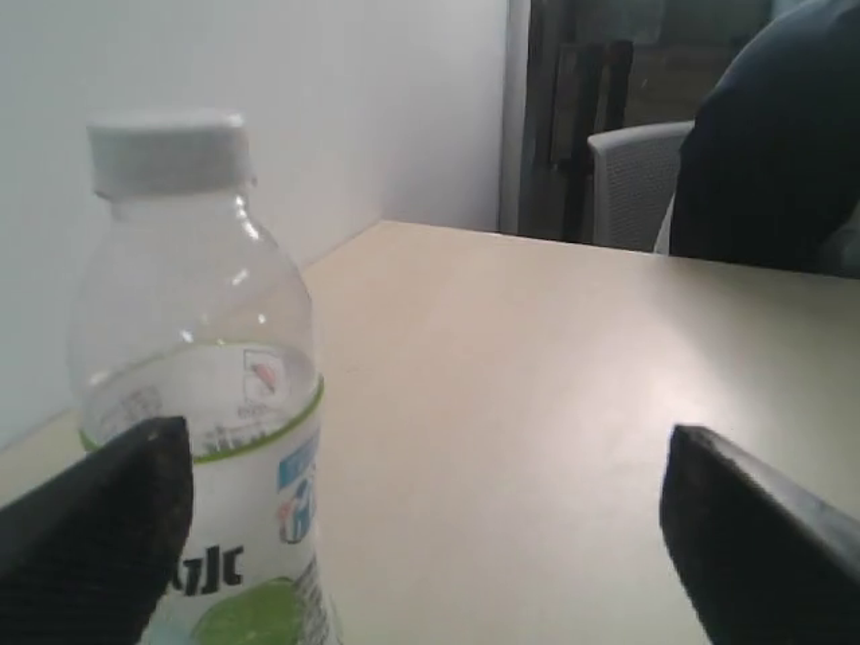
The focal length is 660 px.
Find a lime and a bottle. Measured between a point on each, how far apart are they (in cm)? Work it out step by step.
Lime: pixel (261, 617), depth ≈ 19.2 cm
Bottle: pixel (192, 328), depth ≈ 16.9 cm
Difference across the image ≈ 8.5 cm
Depth difference = 19.2 - 16.9 = 2.3 cm
Distance = sqrt(difference across the image^2 + depth difference^2) = sqrt(8.5^2 + 2.3^2) = 8.8 cm
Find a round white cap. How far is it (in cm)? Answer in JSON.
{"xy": [183, 153], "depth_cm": 15.8}
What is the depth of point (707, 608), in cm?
10.4
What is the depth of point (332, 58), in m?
0.614
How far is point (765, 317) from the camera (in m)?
0.545
